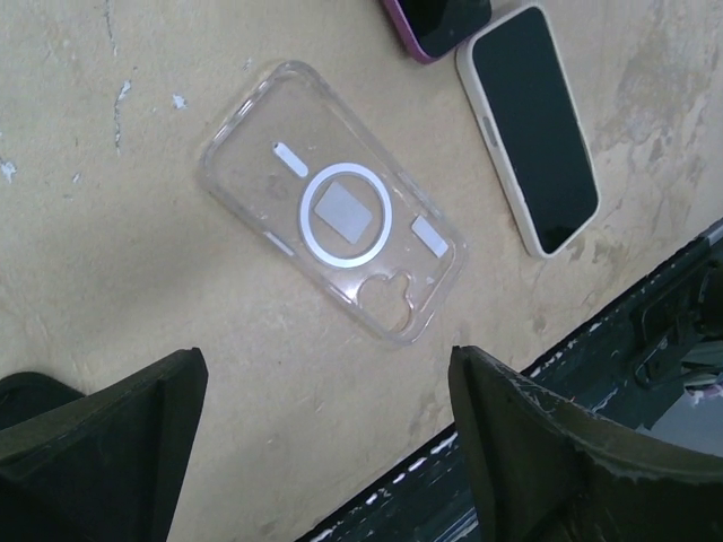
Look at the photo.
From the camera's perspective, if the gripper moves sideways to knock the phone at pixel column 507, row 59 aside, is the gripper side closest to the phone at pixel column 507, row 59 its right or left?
right
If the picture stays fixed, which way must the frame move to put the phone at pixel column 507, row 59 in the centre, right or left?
right
